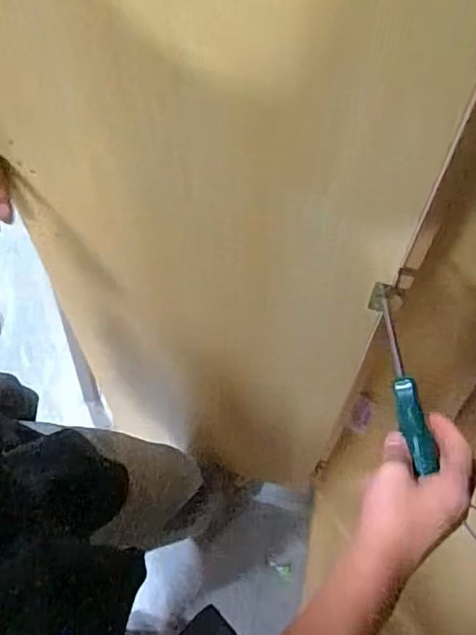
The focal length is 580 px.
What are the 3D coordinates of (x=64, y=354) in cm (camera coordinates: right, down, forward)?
(-45.8, 9.7, 154.6)

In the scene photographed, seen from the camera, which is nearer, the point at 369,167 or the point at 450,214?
the point at 369,167

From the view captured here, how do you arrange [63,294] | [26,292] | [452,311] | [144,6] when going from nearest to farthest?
1. [144,6]
2. [63,294]
3. [452,311]
4. [26,292]

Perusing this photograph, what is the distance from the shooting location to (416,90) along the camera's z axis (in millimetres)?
379

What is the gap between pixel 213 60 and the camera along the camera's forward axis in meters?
0.398

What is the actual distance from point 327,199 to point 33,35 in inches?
10.57

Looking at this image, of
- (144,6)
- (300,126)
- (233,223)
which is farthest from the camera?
(233,223)

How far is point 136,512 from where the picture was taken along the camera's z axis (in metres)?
0.760

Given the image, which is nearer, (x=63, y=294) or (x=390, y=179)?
(x=390, y=179)

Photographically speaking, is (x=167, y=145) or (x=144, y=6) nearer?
(x=144, y=6)

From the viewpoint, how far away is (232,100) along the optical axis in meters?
0.425

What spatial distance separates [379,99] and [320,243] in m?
0.168

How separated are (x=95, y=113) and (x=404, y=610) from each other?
3.539 feet

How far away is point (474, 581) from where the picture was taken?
111.6 cm

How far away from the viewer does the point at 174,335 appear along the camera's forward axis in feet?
2.530

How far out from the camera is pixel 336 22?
0.355 m

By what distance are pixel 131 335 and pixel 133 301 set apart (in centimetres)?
8.1

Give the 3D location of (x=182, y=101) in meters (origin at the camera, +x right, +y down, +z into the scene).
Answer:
(-0.043, -0.168, 0.444)

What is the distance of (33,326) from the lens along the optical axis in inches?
60.35

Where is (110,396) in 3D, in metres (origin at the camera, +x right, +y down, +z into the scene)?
(-0.203, 0.124, 0.932)

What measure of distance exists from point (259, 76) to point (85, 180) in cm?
22.7

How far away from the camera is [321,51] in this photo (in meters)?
0.374

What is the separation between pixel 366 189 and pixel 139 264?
0.292 m
